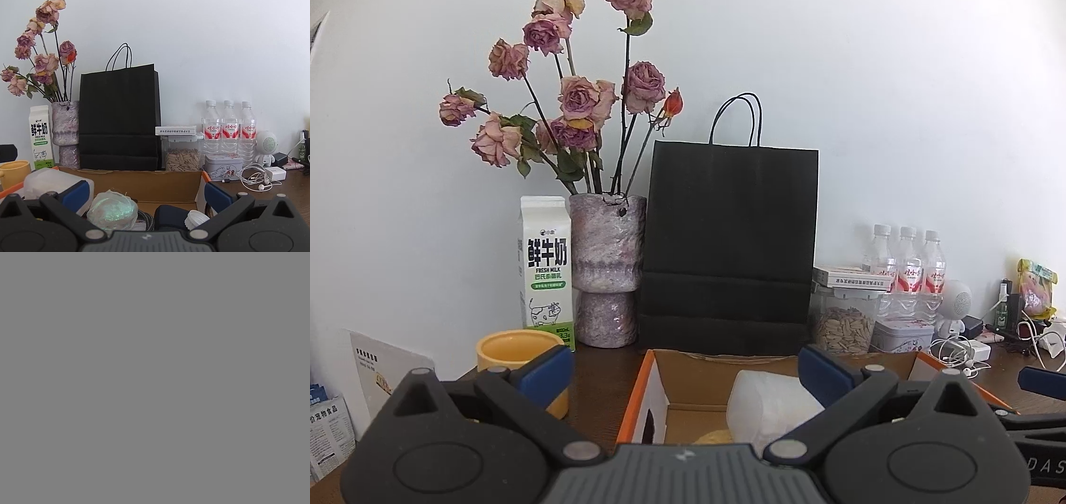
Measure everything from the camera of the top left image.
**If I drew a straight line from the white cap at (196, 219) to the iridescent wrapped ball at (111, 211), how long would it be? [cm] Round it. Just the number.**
11

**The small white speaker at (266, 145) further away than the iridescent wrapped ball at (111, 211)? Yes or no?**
Yes.

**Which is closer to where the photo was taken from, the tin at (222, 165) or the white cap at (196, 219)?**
white cap

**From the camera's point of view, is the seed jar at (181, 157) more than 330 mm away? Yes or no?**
Yes.

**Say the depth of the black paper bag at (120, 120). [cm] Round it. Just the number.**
51

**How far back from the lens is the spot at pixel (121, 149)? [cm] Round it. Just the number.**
51

